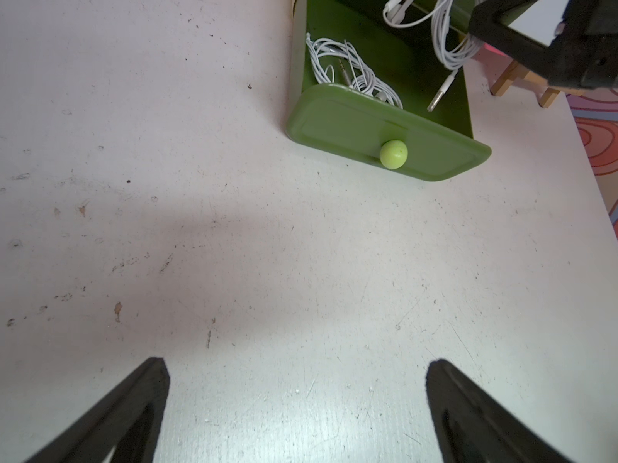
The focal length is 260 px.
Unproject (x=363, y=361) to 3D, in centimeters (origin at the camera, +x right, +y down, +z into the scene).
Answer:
(4.5, 10.1, 21.7)

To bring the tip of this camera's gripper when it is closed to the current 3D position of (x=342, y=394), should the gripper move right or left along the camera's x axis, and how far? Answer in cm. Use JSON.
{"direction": "right", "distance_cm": 2.8}

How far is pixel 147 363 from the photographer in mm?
86

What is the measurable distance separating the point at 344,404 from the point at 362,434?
2.6 centimetres

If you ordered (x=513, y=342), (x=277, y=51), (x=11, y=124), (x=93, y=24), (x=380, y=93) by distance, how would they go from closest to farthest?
(x=11, y=124), (x=93, y=24), (x=277, y=51), (x=380, y=93), (x=513, y=342)

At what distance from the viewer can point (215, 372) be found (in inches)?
6.66

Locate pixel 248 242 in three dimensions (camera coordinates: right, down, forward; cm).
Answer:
(-4.7, 0.7, 19.9)

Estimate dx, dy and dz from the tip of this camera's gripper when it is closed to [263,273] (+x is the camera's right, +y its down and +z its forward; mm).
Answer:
(-33, -19, 102)

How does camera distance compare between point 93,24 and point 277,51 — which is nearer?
point 93,24

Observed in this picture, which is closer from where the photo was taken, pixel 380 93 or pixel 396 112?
pixel 396 112

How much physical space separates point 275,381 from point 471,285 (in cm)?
23.9

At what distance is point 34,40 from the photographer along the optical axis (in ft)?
0.55

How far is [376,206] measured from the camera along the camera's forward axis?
0.865 ft

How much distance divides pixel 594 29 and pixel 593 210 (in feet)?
1.65

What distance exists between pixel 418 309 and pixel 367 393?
0.09m

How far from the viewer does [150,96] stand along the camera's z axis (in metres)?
0.19

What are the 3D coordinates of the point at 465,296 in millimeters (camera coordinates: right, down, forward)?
(171, 67, 288)

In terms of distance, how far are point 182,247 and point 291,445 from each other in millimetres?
147

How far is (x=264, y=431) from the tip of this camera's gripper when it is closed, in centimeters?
11.2

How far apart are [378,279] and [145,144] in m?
0.22

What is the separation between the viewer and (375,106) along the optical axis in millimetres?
191

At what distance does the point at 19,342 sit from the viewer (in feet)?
0.44

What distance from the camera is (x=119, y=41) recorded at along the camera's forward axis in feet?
0.62

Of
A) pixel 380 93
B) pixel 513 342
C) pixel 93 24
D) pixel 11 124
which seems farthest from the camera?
pixel 513 342

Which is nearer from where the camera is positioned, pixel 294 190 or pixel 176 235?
pixel 176 235

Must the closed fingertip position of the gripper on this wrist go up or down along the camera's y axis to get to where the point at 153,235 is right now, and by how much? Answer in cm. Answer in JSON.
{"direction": "up", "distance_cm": 4.7}

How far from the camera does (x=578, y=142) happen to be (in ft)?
1.74
